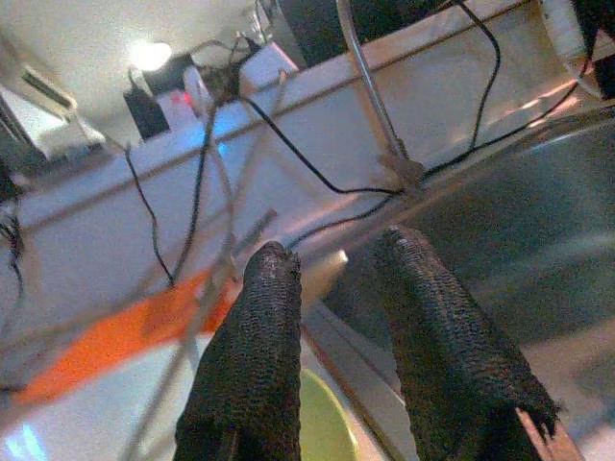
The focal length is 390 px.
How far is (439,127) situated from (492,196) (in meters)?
0.154

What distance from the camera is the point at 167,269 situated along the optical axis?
0.525 meters

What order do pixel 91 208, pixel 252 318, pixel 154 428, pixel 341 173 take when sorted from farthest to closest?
pixel 341 173 → pixel 91 208 → pixel 154 428 → pixel 252 318

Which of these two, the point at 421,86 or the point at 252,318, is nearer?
the point at 252,318

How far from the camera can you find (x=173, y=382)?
17.5 cm

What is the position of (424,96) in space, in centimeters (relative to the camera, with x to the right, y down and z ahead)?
(18.4, -22.0, 63.0)

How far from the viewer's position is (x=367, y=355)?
239mm

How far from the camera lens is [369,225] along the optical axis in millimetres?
549

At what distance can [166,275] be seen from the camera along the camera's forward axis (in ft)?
1.725

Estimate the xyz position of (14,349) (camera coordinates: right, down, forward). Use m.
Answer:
(-0.380, 0.151, 0.495)

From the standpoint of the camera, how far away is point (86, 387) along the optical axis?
0.194 m

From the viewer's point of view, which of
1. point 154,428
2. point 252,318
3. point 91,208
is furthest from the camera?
point 91,208

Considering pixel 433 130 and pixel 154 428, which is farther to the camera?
pixel 433 130

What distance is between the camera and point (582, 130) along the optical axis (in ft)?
1.740

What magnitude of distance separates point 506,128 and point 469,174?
6.76 inches

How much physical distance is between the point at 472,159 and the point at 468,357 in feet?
2.035

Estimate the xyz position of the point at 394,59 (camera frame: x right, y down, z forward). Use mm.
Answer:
(127, -264, 590)

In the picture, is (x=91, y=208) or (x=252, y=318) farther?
(x=91, y=208)

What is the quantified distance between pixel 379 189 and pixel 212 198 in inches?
9.73

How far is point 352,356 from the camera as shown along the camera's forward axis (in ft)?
0.802

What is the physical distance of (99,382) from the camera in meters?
0.196

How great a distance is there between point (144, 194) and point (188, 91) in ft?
0.533

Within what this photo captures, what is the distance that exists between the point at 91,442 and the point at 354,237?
399mm
